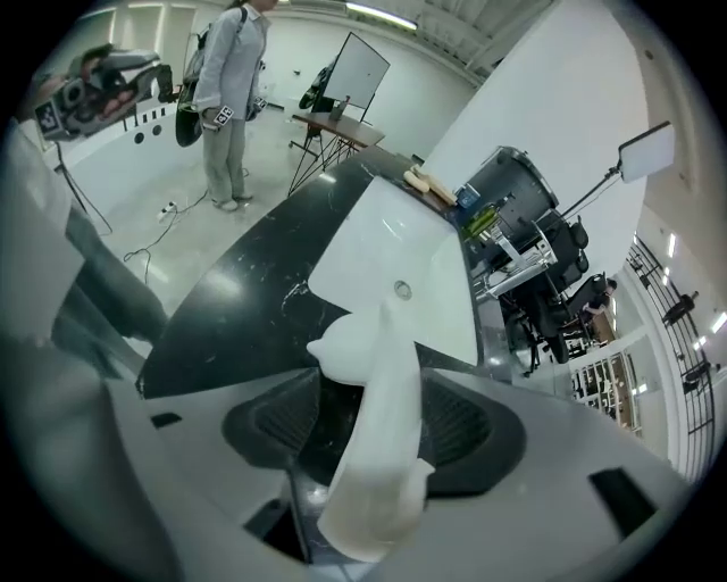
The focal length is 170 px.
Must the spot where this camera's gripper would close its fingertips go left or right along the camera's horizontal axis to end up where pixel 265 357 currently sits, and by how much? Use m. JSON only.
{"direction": "left", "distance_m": 0.078}

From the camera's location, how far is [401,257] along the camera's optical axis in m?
0.296

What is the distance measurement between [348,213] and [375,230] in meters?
0.056

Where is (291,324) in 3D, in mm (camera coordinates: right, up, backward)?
(-70, -36, -155)

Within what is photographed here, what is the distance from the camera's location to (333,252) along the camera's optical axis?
8.80 inches

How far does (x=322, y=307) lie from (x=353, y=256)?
9.4 centimetres

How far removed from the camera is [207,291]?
0.129 meters

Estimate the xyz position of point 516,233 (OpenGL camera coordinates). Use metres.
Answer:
(1.279, 0.447, -1.129)

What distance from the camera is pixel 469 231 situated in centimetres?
53.9

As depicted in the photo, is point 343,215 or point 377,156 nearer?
point 343,215

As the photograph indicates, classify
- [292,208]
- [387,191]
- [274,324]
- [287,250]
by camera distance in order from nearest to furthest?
[274,324], [287,250], [292,208], [387,191]

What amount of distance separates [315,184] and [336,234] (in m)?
0.125

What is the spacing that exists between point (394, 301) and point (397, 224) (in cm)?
18.7

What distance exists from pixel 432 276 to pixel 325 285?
0.216m

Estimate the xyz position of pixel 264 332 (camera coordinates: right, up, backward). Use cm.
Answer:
(-9.0, -4.1, -14.0)

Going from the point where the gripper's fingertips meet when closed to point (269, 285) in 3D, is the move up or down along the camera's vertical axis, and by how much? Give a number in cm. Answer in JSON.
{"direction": "up", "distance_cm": 5.4}

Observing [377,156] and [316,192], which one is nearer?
[316,192]

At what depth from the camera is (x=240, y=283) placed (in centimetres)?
14.9

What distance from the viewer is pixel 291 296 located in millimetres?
169

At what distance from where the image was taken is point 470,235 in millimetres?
534

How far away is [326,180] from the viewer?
0.301 meters

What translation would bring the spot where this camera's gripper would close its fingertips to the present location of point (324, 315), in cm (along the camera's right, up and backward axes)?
(-3.4, 2.3, -6.9)

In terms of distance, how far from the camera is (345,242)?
243 millimetres

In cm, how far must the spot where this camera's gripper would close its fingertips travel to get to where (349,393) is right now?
5.9

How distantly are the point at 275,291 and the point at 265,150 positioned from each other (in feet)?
8.853

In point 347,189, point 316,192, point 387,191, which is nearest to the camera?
point 316,192

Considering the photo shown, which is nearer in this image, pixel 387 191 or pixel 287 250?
pixel 287 250
